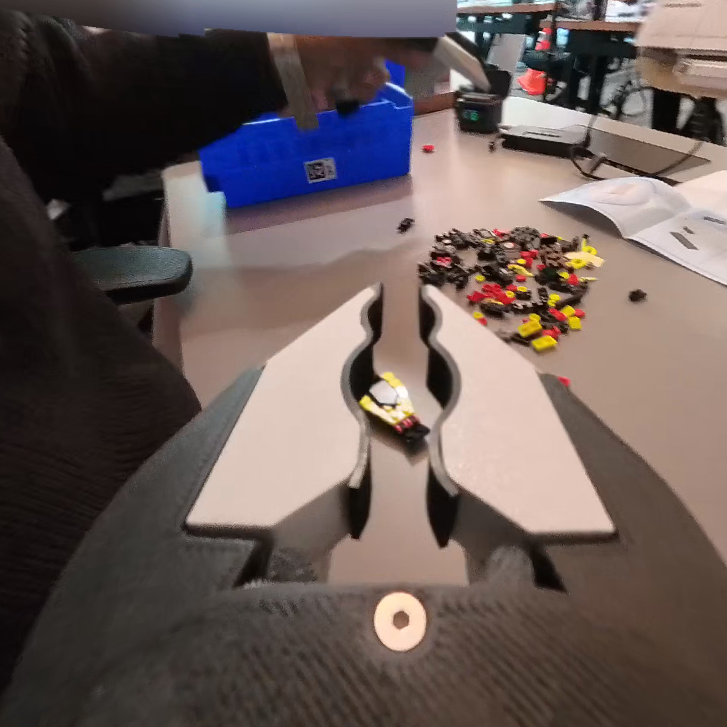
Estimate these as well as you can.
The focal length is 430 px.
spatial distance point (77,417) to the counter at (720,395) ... 378 millimeters
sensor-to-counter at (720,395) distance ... 257 millimeters
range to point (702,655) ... 50 millimeters
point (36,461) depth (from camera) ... 213 millimeters
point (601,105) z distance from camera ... 2338 millimeters
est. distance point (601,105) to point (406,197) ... 2652 millimeters
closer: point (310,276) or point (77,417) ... point (77,417)
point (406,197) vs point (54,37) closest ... point (54,37)
